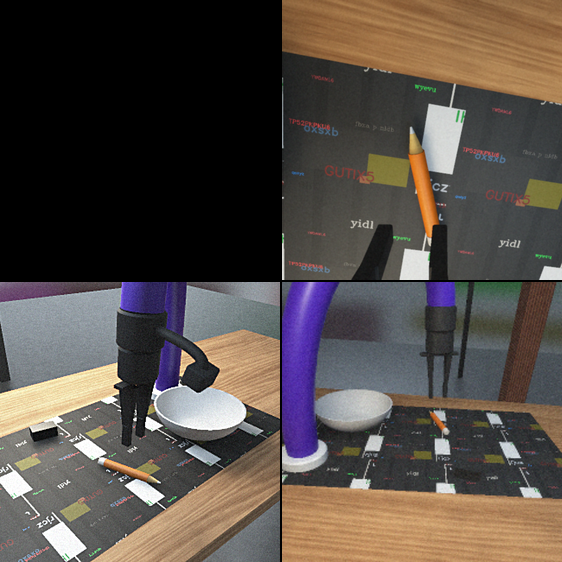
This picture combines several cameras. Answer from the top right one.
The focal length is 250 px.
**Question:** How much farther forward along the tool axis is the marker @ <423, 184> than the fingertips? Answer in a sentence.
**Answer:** Counting only the direction the gripper points, the marker @ <423, 184> is ahead of the jaw tips by 0.058 m.

